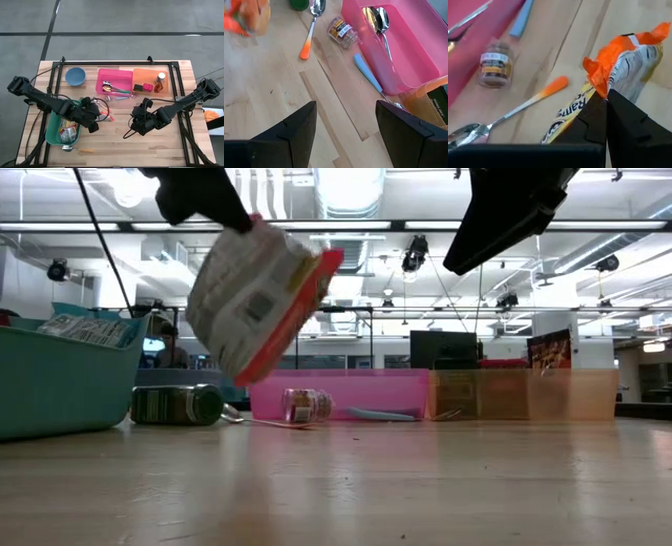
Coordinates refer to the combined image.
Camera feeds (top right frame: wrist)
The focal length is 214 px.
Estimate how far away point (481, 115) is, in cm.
27.9
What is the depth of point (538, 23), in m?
0.335
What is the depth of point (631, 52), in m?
0.115
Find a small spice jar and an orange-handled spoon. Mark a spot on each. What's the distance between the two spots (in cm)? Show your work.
Small spice jar: at (495, 63), depth ≈ 26.5 cm
Orange-handled spoon: at (554, 86), depth ≈ 29.0 cm
Offset in the image plane ≈ 7.7 cm
Depth offset = 29.0 - 26.5 = 2.5 cm
Distance = √(offset in the image plane² + depth offset²) = √(7.7² + 2.5²) = 8.1 cm
